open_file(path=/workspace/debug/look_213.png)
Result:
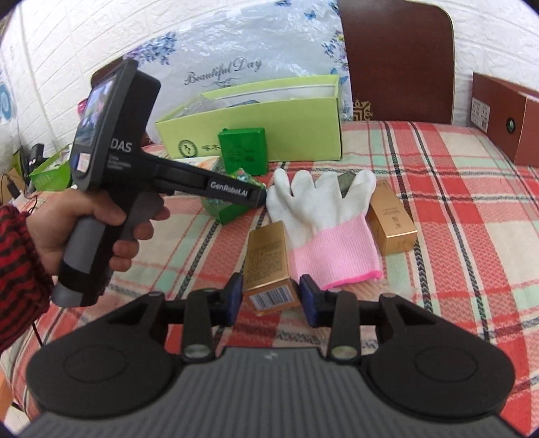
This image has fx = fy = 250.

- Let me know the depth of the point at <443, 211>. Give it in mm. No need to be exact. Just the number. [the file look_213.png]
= 217
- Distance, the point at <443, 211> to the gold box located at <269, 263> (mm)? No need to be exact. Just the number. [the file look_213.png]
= 201
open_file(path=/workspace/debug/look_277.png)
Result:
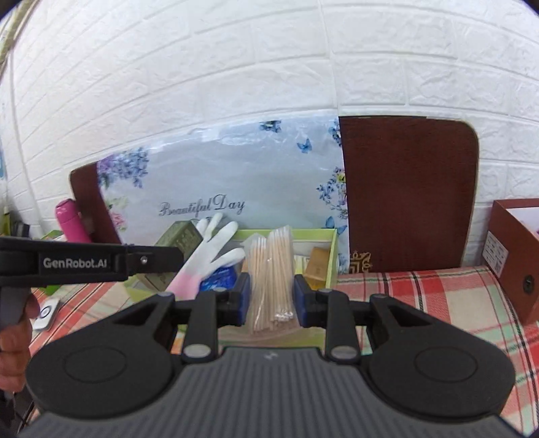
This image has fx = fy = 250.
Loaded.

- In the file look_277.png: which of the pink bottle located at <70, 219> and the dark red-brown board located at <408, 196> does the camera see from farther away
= pink bottle
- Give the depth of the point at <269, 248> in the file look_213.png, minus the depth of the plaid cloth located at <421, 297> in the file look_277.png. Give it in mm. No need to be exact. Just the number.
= -150
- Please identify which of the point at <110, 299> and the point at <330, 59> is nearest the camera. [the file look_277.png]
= point at <330, 59>
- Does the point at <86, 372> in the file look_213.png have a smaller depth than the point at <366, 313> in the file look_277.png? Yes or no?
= yes
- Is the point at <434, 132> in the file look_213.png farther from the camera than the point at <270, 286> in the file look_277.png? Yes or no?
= yes
